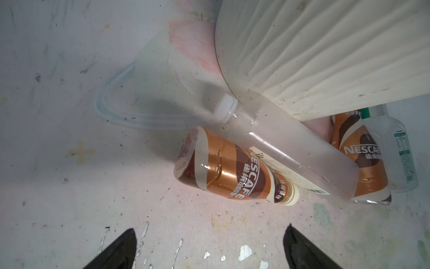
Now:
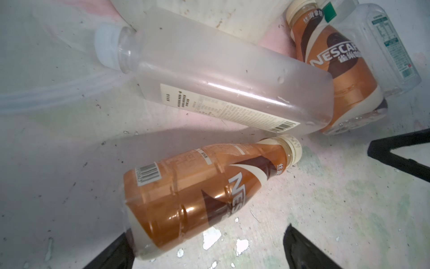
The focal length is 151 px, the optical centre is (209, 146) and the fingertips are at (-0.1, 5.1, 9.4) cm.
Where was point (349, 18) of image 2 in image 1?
[379, 125]
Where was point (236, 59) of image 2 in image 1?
[303, 143]
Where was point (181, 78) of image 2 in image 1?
[267, 146]
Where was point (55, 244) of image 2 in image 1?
[149, 227]
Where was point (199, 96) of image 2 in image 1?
[273, 159]
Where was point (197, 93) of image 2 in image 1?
[272, 157]
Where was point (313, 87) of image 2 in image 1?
[345, 173]
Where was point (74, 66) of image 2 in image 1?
[185, 104]
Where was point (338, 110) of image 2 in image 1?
[357, 191]
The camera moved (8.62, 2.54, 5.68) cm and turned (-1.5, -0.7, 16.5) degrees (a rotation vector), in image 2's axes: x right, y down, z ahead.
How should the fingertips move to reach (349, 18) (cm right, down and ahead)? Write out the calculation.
Match in image 1: (379, 125)
Lens distortion: small, but non-square pixels can throw off triangulation
Estimated depth ≈ 17.1 cm
Right of the camera ≈ 15.8 cm
Down from the camera ≈ -13.6 cm
Offset = (right, down, depth) - fingertips = (15.8, -13.6, 17.1) - (-0.1, 5.1, 9.4) = (15.9, -18.7, 7.7) cm
If I closed now, would that point be between the fingertips? no
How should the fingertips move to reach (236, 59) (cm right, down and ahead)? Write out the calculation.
Match in image 1: (303, 143)
Lens distortion: small
With the camera's turn undone = (303, 143) rotated by (1.5, 0.7, -16.5) degrees = (301, 112)
Disparity in x = 301 - 236 = 65 px
Pixels from centre = 301 - 209 = 92 px
Depth = (focal length × move right - pixels from centre × move ahead) / disparity = (151 × 8.62 - 92 × 5.68) / 65 = (1301.62 - 522.56) / 65 = 779.06 / 65 = 12.0 cm
Right of the camera ≈ 2.1 cm
Down from the camera ≈ -6.5 cm
Offset = (right, down, depth) - fingertips = (2.1, -6.5, 12.0) - (-0.1, 5.1, 9.4) = (2.2, -11.6, 2.6) cm
If I closed now, would that point be between the fingertips? no
